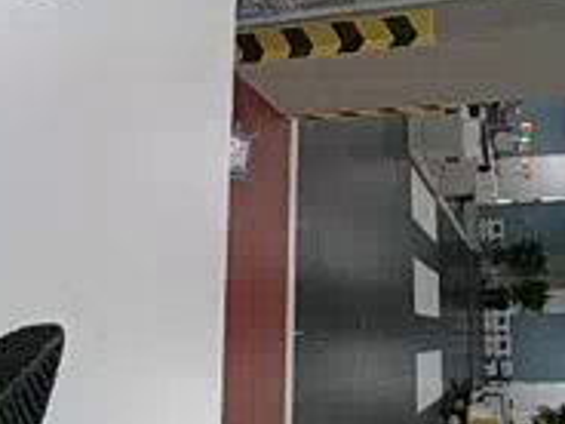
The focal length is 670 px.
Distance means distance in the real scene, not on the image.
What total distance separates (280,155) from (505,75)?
3.662ft

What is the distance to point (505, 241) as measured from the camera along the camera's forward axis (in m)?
11.605

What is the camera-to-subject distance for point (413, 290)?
6.420 meters

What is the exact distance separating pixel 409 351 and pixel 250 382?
3.606m

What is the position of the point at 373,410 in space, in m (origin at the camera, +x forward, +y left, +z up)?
(4.654, -0.627, -1.346)

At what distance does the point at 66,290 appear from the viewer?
367 millimetres

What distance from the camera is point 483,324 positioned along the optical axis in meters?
11.547

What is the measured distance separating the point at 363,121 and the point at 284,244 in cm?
188.1

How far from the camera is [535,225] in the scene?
1145.8 centimetres

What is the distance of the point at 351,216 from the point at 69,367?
4048 millimetres

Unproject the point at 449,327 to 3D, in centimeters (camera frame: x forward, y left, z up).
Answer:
(876.5, -220.2, -149.8)

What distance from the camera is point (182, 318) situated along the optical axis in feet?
1.597

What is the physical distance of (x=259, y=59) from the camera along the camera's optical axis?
8.155 feet

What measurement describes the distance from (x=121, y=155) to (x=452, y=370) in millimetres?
8913

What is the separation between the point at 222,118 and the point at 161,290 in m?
0.171

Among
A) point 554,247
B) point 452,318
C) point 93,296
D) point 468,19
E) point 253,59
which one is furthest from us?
point 554,247

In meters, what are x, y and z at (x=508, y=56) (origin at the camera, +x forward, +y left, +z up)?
(2.397, -0.843, 0.578)

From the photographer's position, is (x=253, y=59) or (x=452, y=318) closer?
(x=253, y=59)

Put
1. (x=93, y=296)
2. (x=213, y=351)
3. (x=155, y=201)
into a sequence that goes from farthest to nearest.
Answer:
(x=213, y=351) > (x=155, y=201) > (x=93, y=296)

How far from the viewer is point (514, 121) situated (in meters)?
9.669

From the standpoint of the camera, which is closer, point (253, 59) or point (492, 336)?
point (253, 59)

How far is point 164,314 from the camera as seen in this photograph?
46.2cm

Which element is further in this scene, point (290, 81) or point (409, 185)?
point (409, 185)
